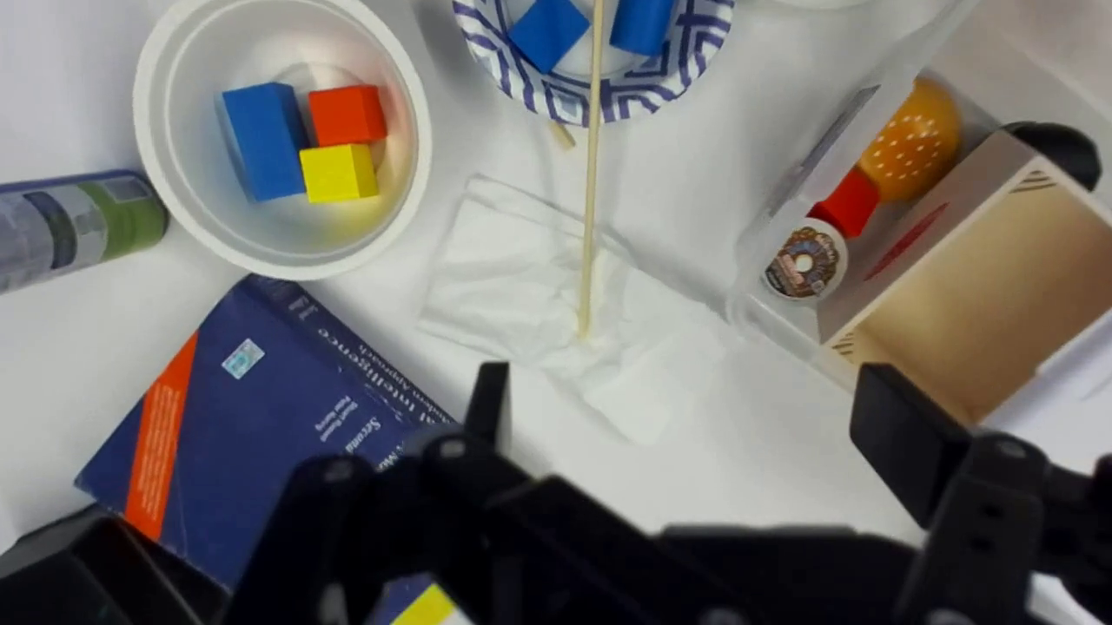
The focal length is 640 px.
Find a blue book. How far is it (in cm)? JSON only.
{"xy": [287, 433], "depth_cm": 39.4}
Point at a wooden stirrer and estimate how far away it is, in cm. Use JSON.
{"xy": [590, 200], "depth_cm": 37.3}
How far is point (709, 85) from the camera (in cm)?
37.6
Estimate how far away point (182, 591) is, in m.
0.40
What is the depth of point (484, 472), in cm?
10.9
